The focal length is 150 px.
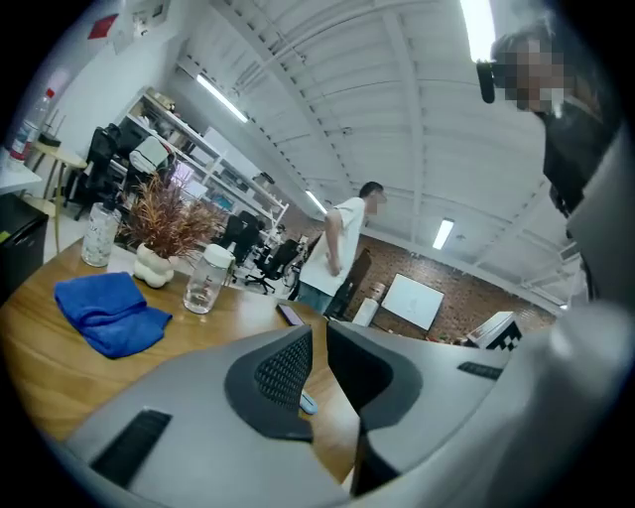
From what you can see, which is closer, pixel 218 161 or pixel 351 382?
pixel 351 382

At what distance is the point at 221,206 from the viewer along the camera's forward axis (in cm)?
248.7

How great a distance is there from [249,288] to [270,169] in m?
2.921

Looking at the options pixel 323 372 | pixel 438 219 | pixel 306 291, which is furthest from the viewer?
pixel 438 219

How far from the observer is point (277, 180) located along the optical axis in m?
3.692

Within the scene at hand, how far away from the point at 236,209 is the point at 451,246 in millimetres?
4924

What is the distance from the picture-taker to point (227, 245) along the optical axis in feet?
6.679

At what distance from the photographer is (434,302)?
2846 millimetres

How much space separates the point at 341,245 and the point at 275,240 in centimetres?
332.8

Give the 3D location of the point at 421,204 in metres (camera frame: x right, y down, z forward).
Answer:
(1.945, -0.906, 2.457)

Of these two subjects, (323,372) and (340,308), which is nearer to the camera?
(323,372)

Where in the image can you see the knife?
[310, 403]

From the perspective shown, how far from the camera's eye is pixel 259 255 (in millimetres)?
2962

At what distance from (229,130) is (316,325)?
3.841 metres

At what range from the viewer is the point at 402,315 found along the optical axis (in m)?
3.041

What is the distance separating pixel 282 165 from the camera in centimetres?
333.3

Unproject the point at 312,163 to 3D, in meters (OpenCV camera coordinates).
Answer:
(-0.146, -1.970, 3.017)

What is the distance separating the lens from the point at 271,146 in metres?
2.895
